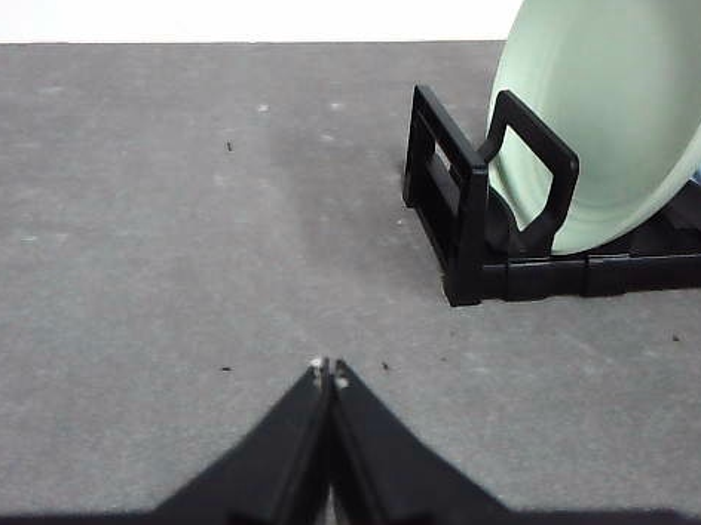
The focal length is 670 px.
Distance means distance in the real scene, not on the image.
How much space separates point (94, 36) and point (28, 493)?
0.569 metres

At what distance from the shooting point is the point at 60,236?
1.256 ft

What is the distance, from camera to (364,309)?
339mm

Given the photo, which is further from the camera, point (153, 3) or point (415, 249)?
point (153, 3)

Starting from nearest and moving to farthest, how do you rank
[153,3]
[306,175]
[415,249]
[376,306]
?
[376,306] → [415,249] → [306,175] → [153,3]

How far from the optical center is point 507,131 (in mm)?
410

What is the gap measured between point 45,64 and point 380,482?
655 mm

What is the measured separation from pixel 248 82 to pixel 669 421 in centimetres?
45.4

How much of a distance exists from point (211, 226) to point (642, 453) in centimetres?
25.4

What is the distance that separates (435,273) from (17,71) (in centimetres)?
46.6

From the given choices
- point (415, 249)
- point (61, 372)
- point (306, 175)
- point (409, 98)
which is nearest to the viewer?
point (61, 372)

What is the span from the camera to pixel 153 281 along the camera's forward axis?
35.1 centimetres

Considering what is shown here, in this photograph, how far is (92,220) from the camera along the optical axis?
39.8cm

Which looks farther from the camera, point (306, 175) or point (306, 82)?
point (306, 82)

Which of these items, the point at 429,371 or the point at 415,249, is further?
the point at 415,249

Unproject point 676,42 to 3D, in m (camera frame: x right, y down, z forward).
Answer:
(0.156, -0.106, 0.328)

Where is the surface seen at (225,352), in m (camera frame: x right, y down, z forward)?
(-0.057, 0.041, 0.308)

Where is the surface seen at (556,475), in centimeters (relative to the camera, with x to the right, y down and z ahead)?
(7.8, 8.1, 26.1)

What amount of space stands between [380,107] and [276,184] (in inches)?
6.47

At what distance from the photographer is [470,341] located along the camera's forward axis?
0.323 m

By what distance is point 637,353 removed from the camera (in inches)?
12.63

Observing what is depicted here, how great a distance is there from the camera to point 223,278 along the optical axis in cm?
35.5

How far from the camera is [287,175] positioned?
45.7 centimetres
